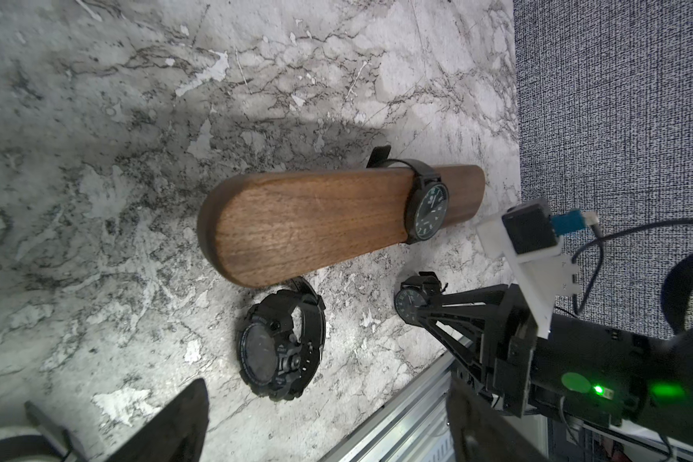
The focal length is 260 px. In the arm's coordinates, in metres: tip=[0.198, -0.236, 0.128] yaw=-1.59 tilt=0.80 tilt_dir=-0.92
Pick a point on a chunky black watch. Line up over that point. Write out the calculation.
Chunky black watch: pixel (279, 360)
Going straight down, the gripper lands at: (219, 317)
Error right in the picture ~ 0.020 m
Error up in the picture ~ -0.019 m
Picture right, in the arm's axes = (cos(yaw), sin(yaw)) = (cos(-1.59), sin(-1.59)) = (-0.019, -1.000)
Picture up, in the arm's axes = (-sin(yaw), cos(yaw)) = (1.000, -0.019)
Move = error right * picture right + error up * picture up = 0.020 * (-0.019, -1.000) + (-0.019) * (1.000, -0.019) = (-0.019, -0.020) m
Target = tip + move = (0.198, -0.236) + (-0.019, -0.020) = (0.179, -0.256) m
Distance to move = sqrt((-0.019)**2 + (-0.020)**2) = 0.028 m
Already lined up (within 0.02 m)? 0.028 >= 0.02, so no
